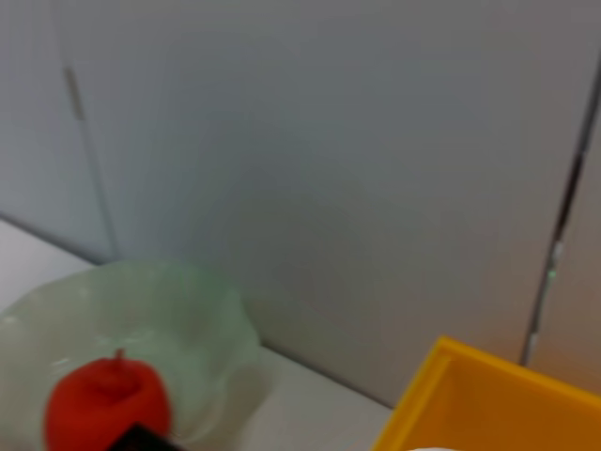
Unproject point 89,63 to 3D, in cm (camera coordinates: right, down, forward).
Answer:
(-17.2, -13.0, 45.6)

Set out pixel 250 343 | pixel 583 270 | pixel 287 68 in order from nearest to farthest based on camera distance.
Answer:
pixel 583 270
pixel 287 68
pixel 250 343

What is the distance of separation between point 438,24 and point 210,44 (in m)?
0.158

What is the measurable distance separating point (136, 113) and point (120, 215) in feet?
0.411

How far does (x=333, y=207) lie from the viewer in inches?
15.10

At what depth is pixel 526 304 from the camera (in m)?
0.336

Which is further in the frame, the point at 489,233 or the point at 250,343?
the point at 250,343

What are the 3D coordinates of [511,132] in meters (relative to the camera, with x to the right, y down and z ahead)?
(0.104, -0.048, 0.292)

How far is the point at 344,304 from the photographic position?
1.393 feet

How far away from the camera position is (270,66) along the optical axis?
35.8cm

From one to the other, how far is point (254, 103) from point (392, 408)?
0.249 m

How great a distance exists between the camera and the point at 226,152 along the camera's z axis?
1.367 feet

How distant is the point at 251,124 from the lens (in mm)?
390

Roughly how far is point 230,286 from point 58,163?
221 mm

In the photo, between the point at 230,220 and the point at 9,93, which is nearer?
the point at 230,220

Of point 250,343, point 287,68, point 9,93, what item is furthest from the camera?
point 9,93

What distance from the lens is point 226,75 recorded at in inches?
15.04

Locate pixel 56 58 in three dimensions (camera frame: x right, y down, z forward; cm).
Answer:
(-20.8, -14.0, 47.8)

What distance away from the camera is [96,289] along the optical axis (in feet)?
1.617

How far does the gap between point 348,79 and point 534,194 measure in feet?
0.398

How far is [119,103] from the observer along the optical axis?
46.0cm

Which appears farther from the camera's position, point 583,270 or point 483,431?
point 483,431

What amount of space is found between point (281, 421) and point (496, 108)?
273mm
